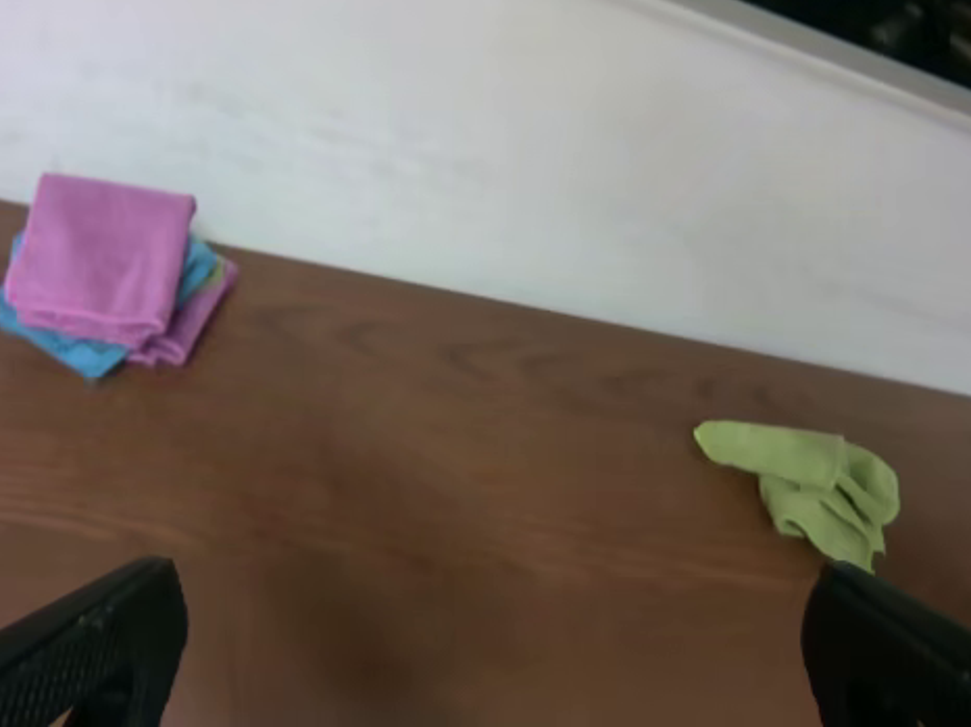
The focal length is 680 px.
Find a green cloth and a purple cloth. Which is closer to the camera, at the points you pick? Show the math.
Green cloth: pixel (828, 484), depth ≈ 74.4 cm
Purple cloth: pixel (96, 265), depth ≈ 53.5 cm
Depths: 53.5 < 74.4
Closer to the camera: purple cloth
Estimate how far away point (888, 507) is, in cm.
76.0
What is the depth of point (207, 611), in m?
0.49
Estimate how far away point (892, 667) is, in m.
0.07
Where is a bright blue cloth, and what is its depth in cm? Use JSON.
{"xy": [92, 359], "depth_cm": 55.6}
